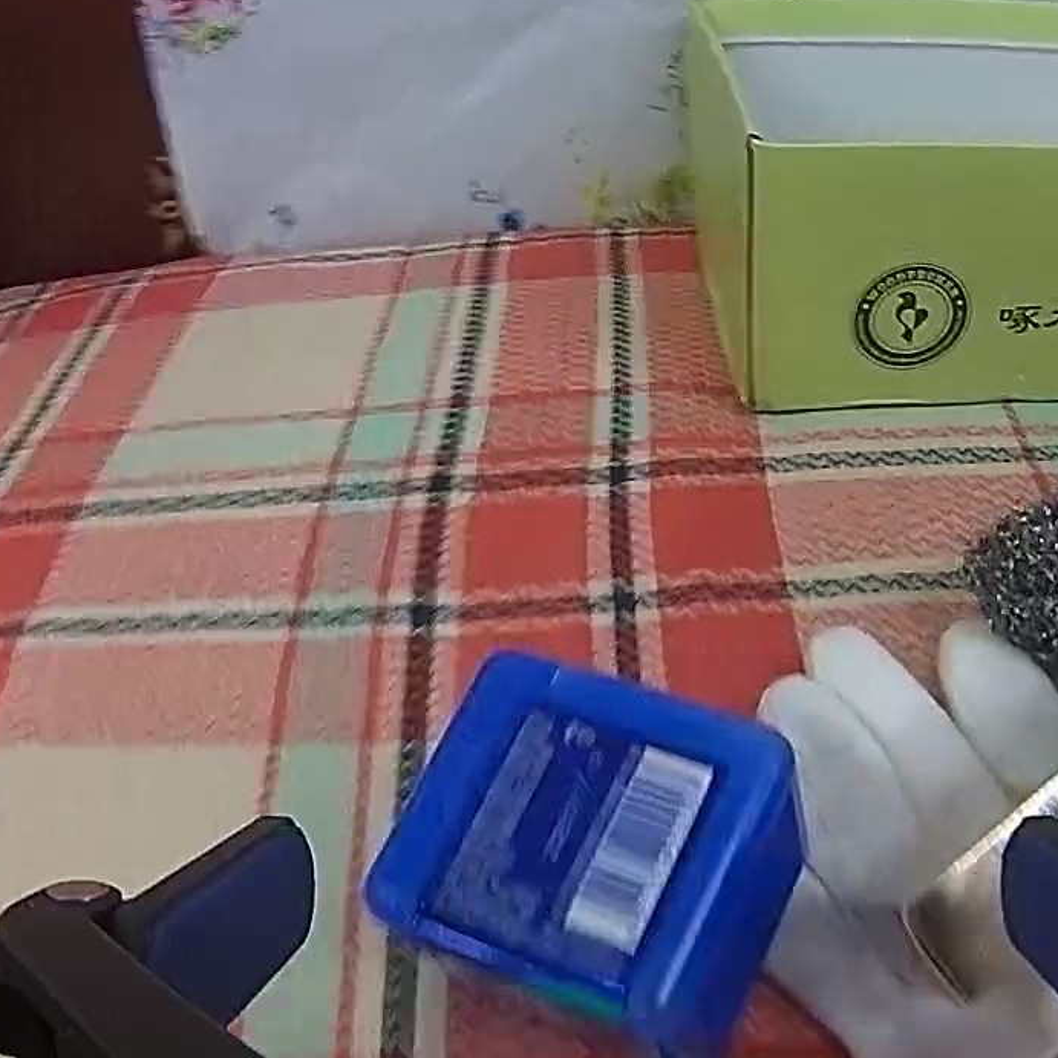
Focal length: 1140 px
Q1. Should the camera swing left or right to carry the white glove away from the centre of the view?
A1. left

Q2. Suppose the white glove gets nudged to the right in the picture; would it end up more centred?
A2. no

